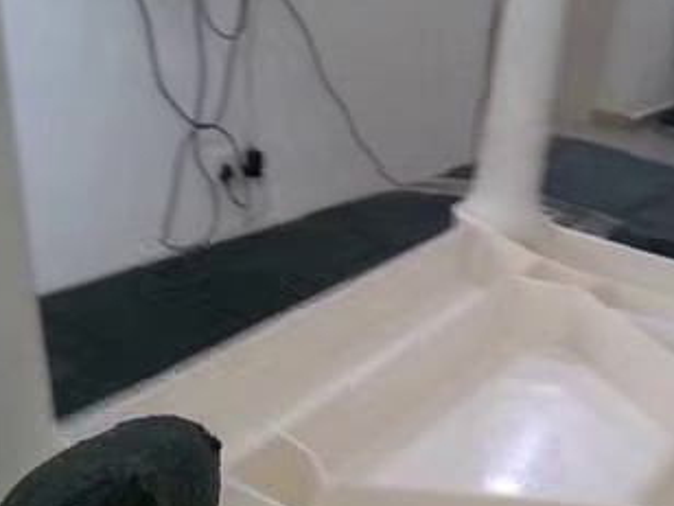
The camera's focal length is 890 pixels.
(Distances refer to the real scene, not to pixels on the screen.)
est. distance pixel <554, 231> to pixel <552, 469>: 0.20 m
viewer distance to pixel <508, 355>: 0.37 m
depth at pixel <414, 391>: 0.33 m
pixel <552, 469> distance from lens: 0.30 m
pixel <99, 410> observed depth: 0.30 m
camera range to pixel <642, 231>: 0.58 m
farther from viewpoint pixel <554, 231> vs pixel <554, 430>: pixel <554, 231>
